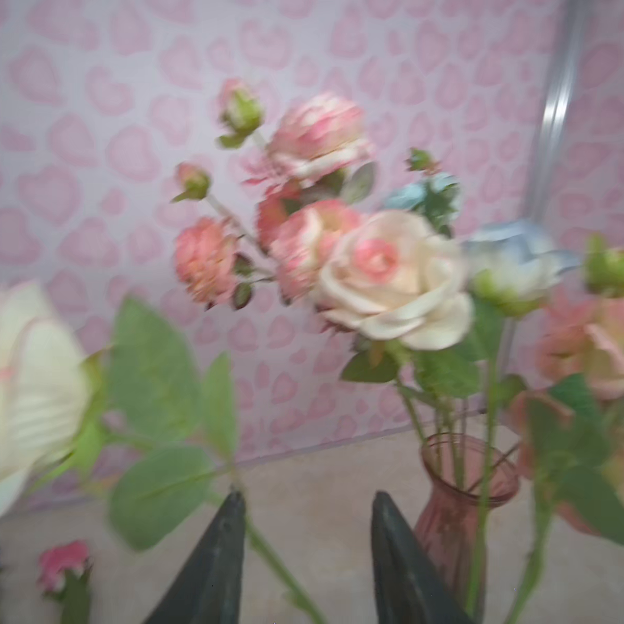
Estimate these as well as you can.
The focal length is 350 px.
To get closer to the bloom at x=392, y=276, which way should the gripper slide sideways in the camera's view, left or right? -> Right.
Under the rule 'ignore the pink vase unless it is the nearer of it and the bloom to the lens', is the pink vase ignored? -> Yes.
From the wrist camera's view, if the gripper slides left, is it moving away from or toward the pink vase? -> Away from.
If a tool sweeps the pink rosebud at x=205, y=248 leftward in the camera image, does the pink rosebud get closer to the bloom? -> No.
Putting the pink rosebud into the spot the pink vase currently occupies means moving it which way in the image, left or right? -> Right.
By the rule that equal-sized things look smaller with distance, which of two equal-sized objects at these positions would seem smallest, the pink vase or the bloom? -> The pink vase.
